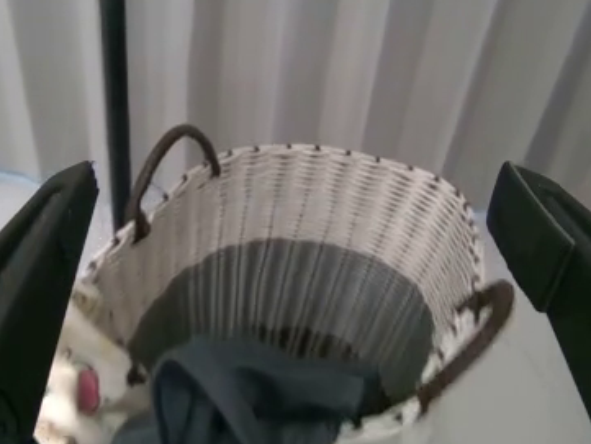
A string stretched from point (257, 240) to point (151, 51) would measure 62.4 centimetres.
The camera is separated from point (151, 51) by 111.0 centimetres.
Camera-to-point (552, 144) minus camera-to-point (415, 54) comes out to 19.1 centimetres.
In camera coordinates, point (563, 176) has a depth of 138.7 centimetres.
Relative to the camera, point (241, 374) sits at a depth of 29.6 centimetres.
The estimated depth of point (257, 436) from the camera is 29.4 centimetres.
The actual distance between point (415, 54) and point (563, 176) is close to 53.2 centimetres.
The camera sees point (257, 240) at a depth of 69.9 centimetres.
